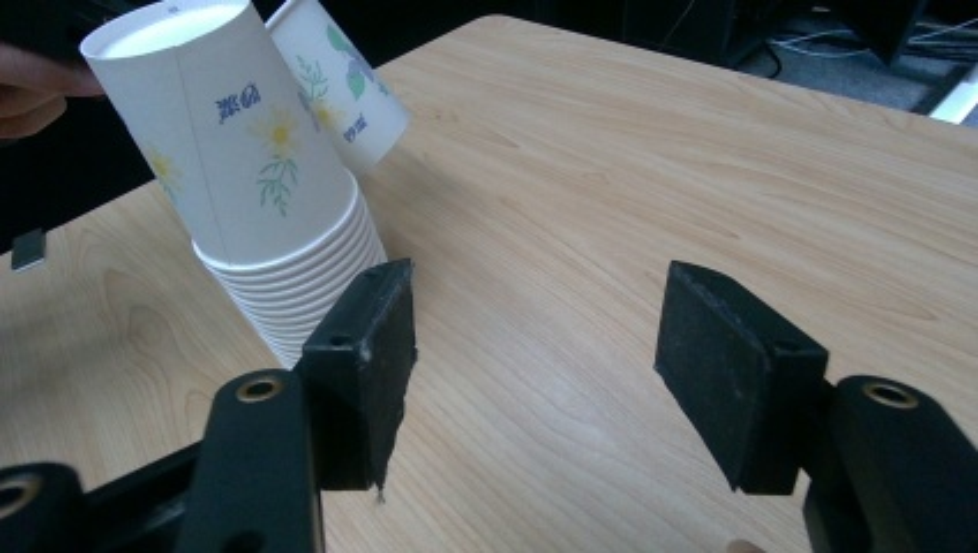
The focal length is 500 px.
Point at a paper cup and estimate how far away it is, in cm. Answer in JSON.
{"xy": [206, 93], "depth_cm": 15.3}
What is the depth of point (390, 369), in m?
0.083
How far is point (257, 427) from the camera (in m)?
0.060
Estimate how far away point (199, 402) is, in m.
0.265
